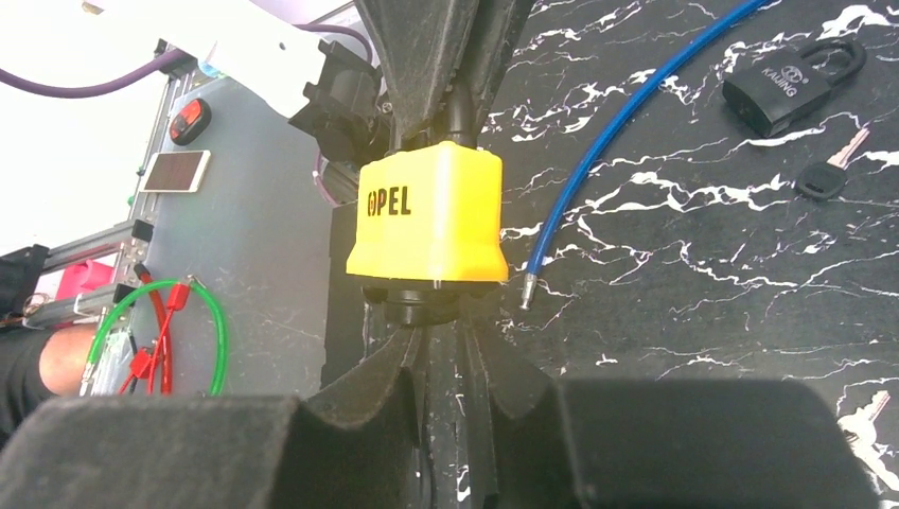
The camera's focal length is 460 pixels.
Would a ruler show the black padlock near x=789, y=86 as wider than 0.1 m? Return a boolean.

False

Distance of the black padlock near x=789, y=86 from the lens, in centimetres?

Maybe 34.1 cm.

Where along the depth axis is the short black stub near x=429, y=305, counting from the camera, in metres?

That's 0.122 m.

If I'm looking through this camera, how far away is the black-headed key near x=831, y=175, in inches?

Looks like 12.9 in.

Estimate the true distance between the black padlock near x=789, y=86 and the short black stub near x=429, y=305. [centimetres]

That's roughly 36.8 cm.

